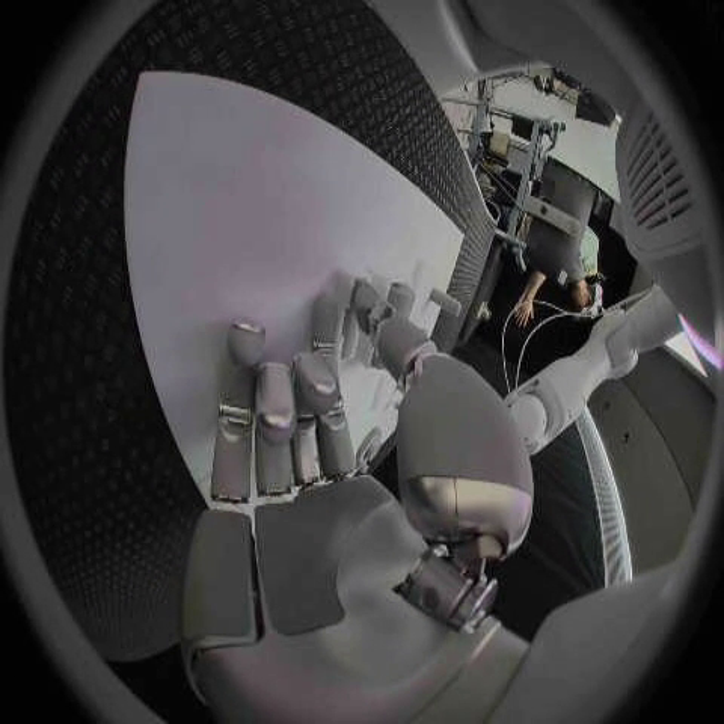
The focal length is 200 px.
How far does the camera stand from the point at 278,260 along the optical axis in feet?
0.312

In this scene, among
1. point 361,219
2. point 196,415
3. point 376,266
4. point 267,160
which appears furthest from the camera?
point 376,266

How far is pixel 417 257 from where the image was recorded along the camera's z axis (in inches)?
7.81

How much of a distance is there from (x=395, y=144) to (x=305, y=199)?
0.087 metres

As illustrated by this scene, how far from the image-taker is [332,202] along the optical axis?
0.336 feet

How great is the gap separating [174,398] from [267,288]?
0.067 metres

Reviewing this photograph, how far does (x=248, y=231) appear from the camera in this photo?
0.077m

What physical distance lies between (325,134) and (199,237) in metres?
0.073

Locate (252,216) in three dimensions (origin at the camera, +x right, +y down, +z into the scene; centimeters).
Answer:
(-4.6, -5.2, 7.5)

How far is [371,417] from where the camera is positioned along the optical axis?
1.002 feet

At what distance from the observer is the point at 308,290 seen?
0.118 m

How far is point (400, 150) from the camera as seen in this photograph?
0.121 meters

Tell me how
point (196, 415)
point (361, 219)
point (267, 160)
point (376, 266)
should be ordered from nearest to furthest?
point (267, 160), point (196, 415), point (361, 219), point (376, 266)

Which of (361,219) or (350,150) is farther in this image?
(361,219)

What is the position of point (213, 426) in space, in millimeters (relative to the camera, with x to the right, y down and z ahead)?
(-86, 31, 103)

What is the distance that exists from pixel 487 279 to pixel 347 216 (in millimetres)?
1468

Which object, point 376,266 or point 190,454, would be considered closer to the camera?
point 190,454

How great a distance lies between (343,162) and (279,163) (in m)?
0.040

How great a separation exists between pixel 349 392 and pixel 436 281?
18.2 centimetres

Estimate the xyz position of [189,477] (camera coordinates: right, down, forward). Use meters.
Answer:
(-0.113, 0.063, 0.101)

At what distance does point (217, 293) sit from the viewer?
78 mm

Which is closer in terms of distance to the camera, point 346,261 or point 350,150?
point 350,150

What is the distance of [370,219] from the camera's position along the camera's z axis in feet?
0.424
